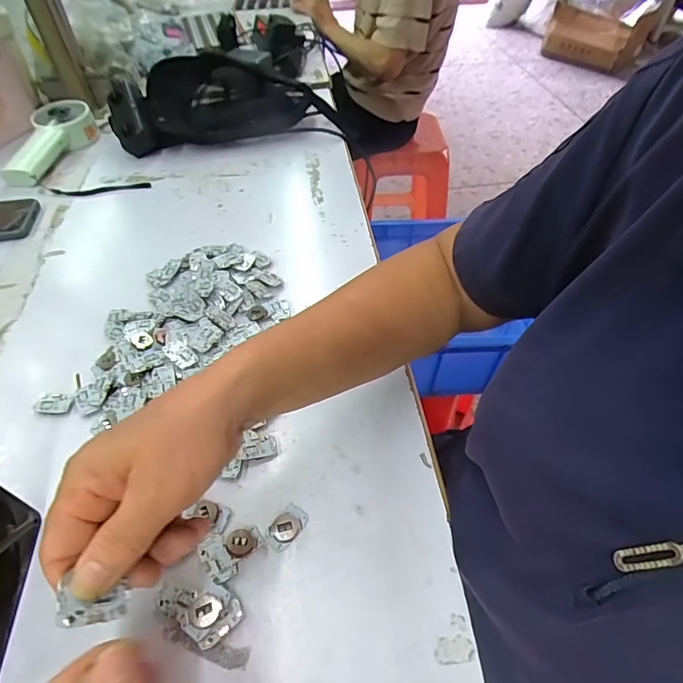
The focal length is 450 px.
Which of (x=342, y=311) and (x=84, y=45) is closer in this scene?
(x=342, y=311)

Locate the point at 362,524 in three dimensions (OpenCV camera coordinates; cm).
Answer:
(1.4, 12.7, 31.4)

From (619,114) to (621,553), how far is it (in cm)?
20.1

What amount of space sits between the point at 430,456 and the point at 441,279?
0.134 m

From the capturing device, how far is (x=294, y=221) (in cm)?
54.3

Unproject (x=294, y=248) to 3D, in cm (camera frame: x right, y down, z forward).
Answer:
(-5.2, -10.4, 51.1)

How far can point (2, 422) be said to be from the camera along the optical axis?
36.9cm

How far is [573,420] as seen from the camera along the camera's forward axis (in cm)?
20.2

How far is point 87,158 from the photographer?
2.106 feet

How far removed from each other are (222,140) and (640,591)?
687mm

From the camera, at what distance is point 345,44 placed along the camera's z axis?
1.075m

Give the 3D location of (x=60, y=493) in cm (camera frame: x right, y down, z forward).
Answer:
(-13.1, 7.0, 21.0)

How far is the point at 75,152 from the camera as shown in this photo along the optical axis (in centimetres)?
65.0

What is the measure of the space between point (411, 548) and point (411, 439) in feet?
0.265

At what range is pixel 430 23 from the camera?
42.15 inches

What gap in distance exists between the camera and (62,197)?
580 mm

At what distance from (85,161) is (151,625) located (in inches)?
23.94

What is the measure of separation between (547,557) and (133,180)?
24.76 inches

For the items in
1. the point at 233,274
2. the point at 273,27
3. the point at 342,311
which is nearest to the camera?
the point at 342,311

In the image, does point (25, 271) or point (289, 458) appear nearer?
point (289, 458)

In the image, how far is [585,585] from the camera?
199 millimetres

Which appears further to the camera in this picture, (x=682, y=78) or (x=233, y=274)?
(x=233, y=274)

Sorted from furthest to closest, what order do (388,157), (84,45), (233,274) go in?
(388,157) → (84,45) → (233,274)
